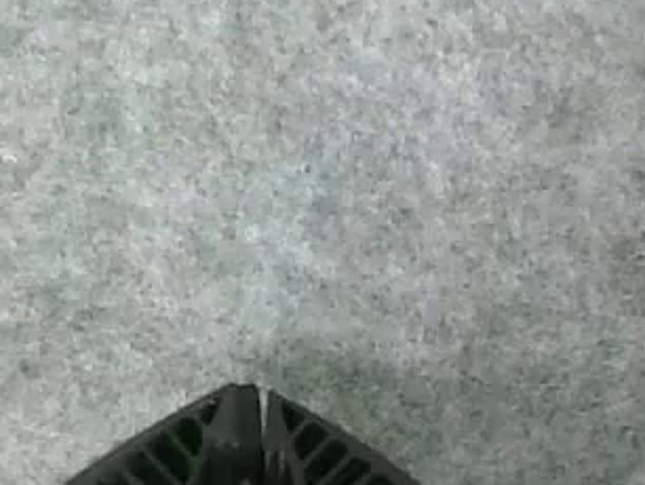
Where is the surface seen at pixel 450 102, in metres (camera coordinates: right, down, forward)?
(0.020, -0.021, 0.146)

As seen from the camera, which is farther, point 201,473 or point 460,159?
point 460,159

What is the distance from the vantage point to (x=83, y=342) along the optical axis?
13.8cm

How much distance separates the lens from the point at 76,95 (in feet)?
0.464

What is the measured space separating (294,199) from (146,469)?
49 mm

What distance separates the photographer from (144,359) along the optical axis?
0.138 m

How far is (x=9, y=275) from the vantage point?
13.8 cm

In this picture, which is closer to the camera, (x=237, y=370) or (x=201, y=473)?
(x=201, y=473)

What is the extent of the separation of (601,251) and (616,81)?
2.7 centimetres

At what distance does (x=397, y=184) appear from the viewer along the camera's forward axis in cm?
14.4

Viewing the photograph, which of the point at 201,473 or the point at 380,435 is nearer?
the point at 201,473

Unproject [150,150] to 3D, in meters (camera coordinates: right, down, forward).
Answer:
(-0.026, -0.014, 0.141)

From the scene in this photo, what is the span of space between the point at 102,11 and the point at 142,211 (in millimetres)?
31

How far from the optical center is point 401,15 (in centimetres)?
14.7

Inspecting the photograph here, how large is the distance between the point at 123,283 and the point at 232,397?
0.027 meters

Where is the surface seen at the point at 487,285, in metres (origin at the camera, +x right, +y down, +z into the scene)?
(0.025, 0.007, 0.143)

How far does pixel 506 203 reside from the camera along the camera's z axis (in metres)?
0.145

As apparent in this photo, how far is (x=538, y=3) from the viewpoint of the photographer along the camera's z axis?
0.149 metres

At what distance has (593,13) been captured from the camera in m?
0.149

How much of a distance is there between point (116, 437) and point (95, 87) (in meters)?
0.052
